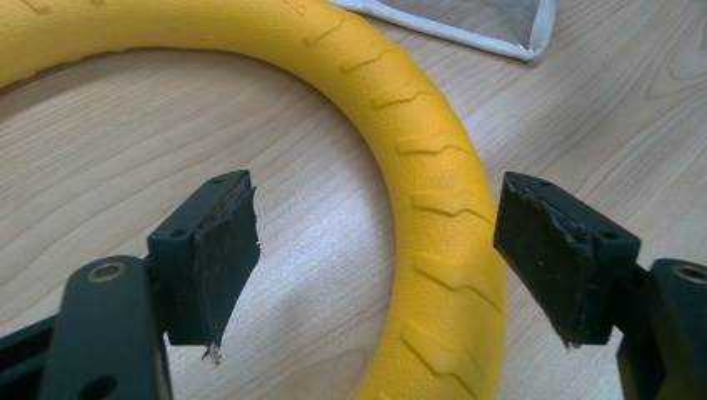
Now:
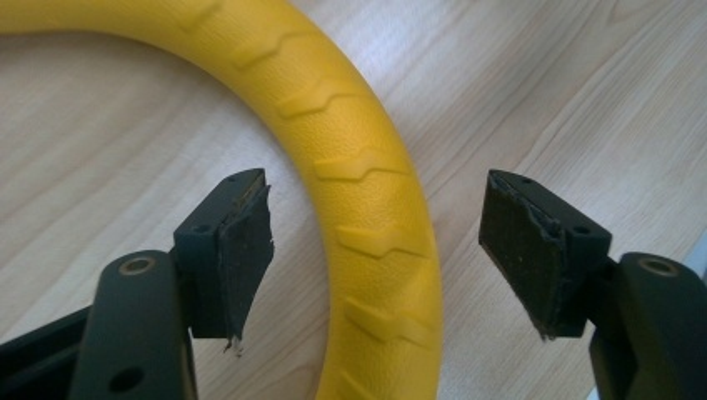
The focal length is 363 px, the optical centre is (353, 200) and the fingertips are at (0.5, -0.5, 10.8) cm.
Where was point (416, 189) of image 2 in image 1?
[481, 169]
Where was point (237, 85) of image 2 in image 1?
[337, 88]
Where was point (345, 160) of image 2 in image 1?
[426, 137]
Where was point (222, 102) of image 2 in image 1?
[312, 116]
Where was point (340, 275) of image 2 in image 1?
[412, 235]
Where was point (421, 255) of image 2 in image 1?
[488, 221]
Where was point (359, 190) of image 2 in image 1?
[436, 160]
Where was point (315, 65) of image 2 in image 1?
[406, 72]
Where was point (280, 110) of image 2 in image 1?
[373, 101]
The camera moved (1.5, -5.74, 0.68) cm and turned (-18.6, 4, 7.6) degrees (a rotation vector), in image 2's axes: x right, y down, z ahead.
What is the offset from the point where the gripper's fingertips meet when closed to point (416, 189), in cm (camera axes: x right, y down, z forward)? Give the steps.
In image 1: (481, 169)
Lens distortion: small
With the camera's turn undone = (481, 169) rotated by (18.6, -4, -7.6) degrees = (450, 28)
Shift in y = 28 − 189 = -161 px
Pixels from centre = 28 − 200 = -172 px
Depth = (focal length × move down − pixels from centre × move ahead) ÷ shift = (363 × (-5.74) − (-172) × 0.68) ÷ (-161) = (-2083.62 − (-116.96)) ÷ (-161) = -1966.66 ÷ (-161) = 12.2 cm
Right of the camera = (x − centre x) × depth ÷ focal length = (416 − 353) × 12.2 ÷ 363 = 2.1 cm
Down from the camera = (y − centre y) × depth ÷ focal length = (189 − 200) × 12.2 ÷ 363 = -0.4 cm
From the fingertips = (right, down, depth) − fingertips = (2.1, -0.4, 12.2) − (0.5, -0.5, 10.8) = (1.6, 0.1, 1.4) cm
Between the fingers? maybe
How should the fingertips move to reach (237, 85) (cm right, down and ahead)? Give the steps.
In image 1: (337, 88)
Lens distortion: small
With the camera's turn undone = (337, 88) rotated by (18.6, -4, -7.6) degrees = (280, -57)
Shift in y = -57 − 85 = -142 px
Pixels from centre = -57 − 200 = -257 px
Depth = (focal length × move down − pixels from centre × move ahead) ÷ shift = (363 × (-5.74) − (-257) × 0.68) ÷ (-142) = (-2083.62 − (-174.76)) ÷ (-142) = -1908.86 ÷ (-142) = 13.4 cm
Right of the camera = (x − centre x) × depth ÷ focal length = (237 − 353) × 13.4 ÷ 363 = -4.3 cm
Down from the camera = (y − centre y) × depth ÷ focal length = (85 − 200) × 13.4 ÷ 363 = -4.2 cm
From the fingertips = (right, down, depth) − fingertips = (-4.3, -4.2, 13.4) − (0.5, -0.5, 10.8) = (-4.8, -3.7, 2.6) cm
Between the fingers? no
